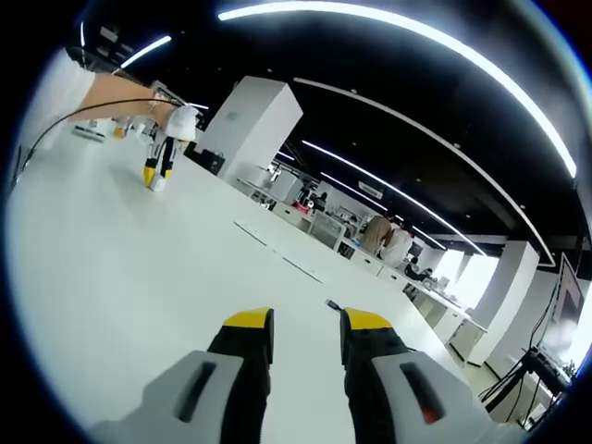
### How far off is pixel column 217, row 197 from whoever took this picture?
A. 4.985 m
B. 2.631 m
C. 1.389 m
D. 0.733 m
D.

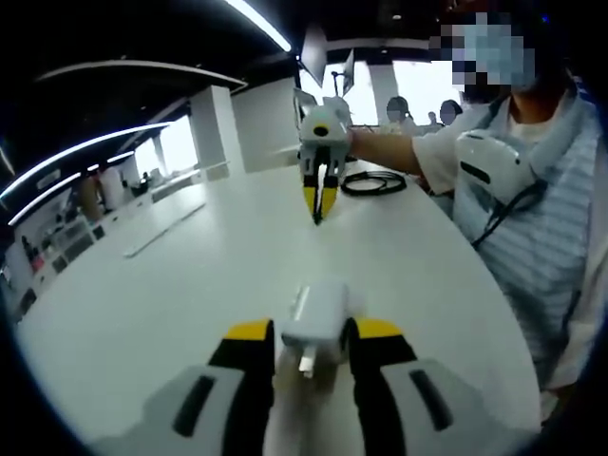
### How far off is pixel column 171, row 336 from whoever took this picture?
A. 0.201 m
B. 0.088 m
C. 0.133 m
C.

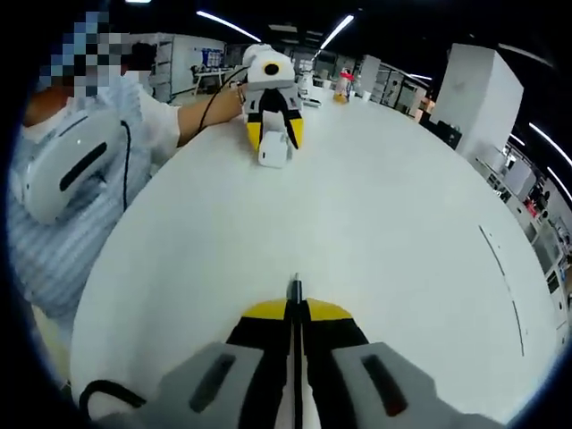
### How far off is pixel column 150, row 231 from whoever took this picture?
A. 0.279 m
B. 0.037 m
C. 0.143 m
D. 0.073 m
C.

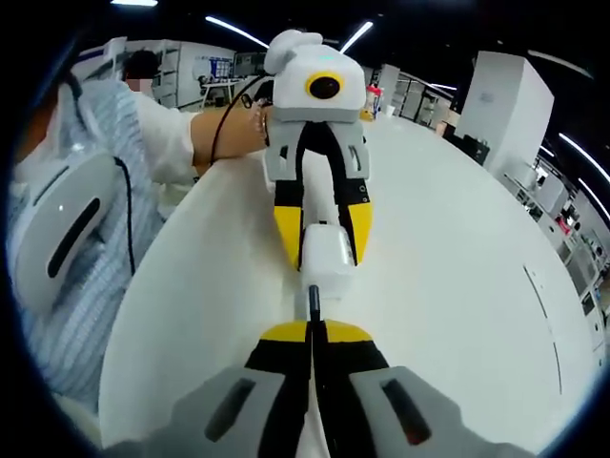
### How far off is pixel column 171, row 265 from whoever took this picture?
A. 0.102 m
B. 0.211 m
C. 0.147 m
C.

